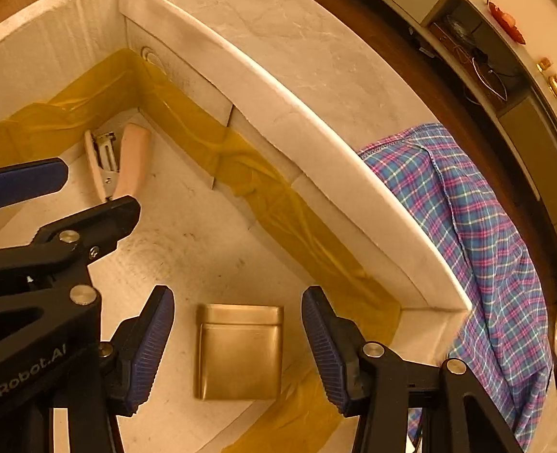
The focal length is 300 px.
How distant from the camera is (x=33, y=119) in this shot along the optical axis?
11.5cm

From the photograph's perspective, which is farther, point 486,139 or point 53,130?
point 486,139

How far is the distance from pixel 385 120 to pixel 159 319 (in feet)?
0.912

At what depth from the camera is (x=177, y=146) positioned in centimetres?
19.3

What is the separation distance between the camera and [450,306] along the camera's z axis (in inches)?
4.08

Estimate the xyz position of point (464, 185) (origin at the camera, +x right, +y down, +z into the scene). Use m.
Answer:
(0.185, -0.037, 0.249)

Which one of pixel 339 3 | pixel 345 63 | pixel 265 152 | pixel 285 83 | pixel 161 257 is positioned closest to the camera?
pixel 265 152

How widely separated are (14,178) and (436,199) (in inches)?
12.71

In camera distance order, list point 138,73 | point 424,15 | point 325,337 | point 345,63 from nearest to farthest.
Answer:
point 325,337
point 138,73
point 345,63
point 424,15

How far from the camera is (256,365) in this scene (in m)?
0.139

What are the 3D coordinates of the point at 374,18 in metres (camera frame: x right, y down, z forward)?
(0.506, -0.987, 1.127)

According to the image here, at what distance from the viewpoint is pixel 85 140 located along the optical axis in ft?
0.515

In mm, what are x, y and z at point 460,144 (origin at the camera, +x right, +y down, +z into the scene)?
(779, -327, 1045)

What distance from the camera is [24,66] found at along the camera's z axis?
8.6 centimetres

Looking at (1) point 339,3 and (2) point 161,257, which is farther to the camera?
(1) point 339,3

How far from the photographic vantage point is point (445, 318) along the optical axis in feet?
0.343

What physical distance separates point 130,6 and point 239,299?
0.598 feet

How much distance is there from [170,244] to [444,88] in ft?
4.698

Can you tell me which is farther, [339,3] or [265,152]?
[339,3]

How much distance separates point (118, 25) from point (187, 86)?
0.059 metres

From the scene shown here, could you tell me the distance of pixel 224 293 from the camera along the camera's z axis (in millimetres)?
187

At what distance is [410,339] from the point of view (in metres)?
0.116

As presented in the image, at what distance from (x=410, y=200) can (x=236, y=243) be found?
0.167 meters
